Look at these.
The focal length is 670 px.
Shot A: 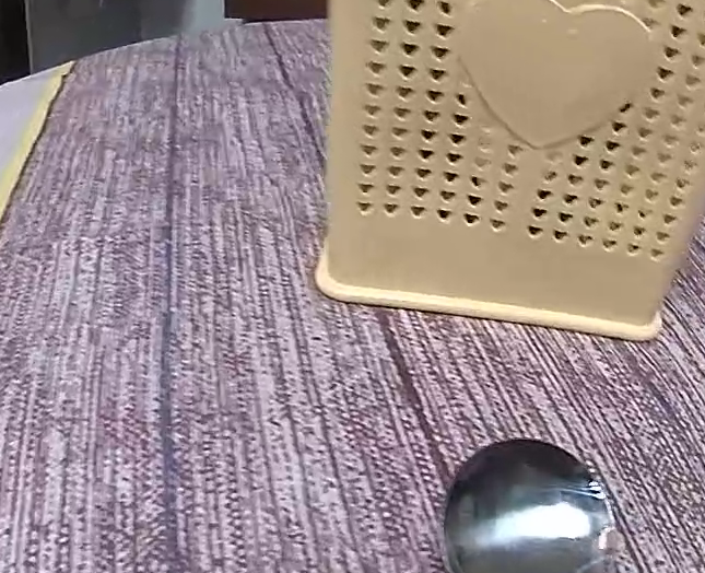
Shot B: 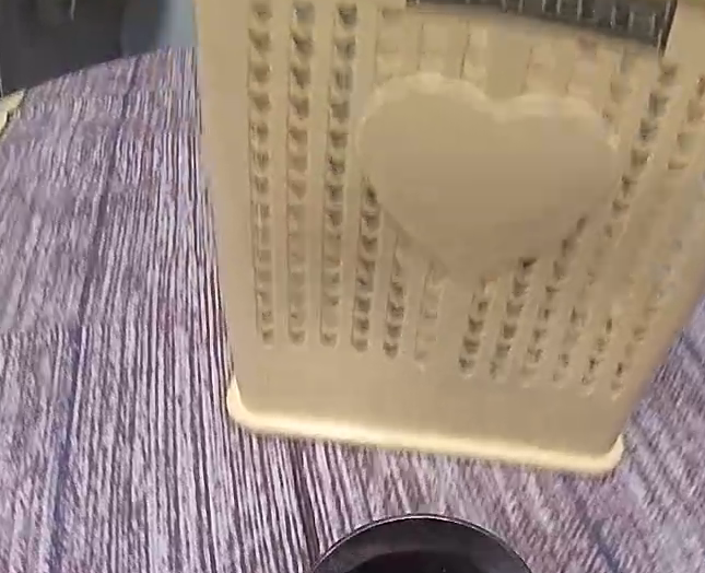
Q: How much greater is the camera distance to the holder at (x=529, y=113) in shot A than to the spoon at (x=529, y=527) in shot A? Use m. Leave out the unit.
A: 0.053
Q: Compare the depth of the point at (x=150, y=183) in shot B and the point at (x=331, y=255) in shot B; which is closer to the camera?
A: point at (x=331, y=255) in shot B
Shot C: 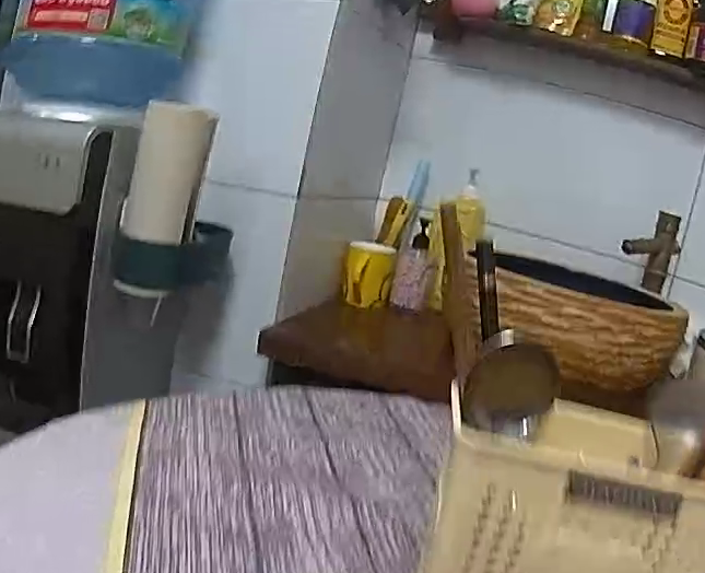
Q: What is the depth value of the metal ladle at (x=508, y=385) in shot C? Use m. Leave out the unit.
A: 0.282
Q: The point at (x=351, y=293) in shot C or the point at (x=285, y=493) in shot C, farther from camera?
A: point at (x=351, y=293) in shot C
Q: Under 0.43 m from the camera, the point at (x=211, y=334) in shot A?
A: Yes
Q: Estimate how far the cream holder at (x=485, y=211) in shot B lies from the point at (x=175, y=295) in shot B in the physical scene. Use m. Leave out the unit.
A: 0.150
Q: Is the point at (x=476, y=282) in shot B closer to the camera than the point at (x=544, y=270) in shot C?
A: Yes
